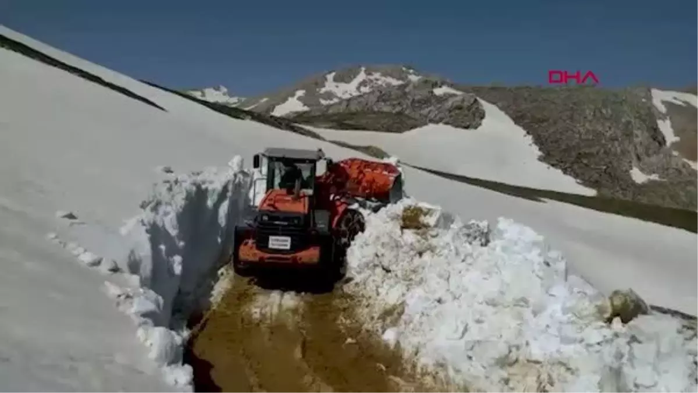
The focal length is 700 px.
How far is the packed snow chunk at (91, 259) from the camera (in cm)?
1024.2
